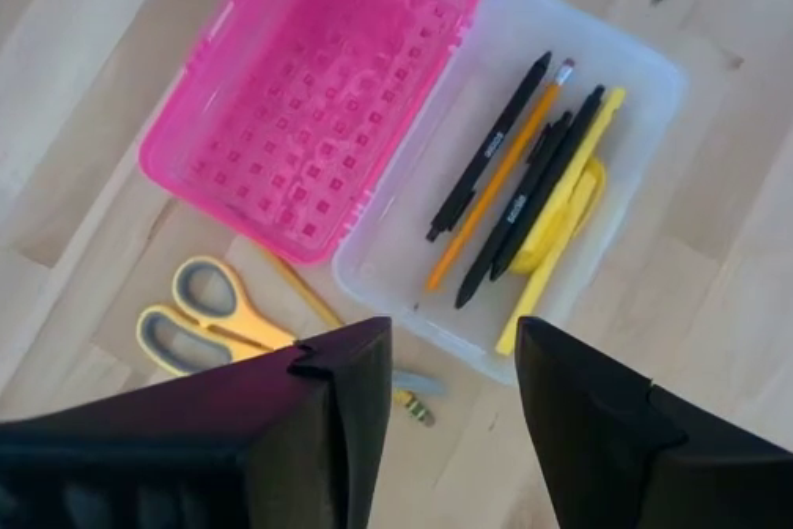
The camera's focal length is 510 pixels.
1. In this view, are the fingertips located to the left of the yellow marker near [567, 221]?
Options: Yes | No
Yes
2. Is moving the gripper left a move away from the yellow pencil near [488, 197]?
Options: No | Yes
Yes
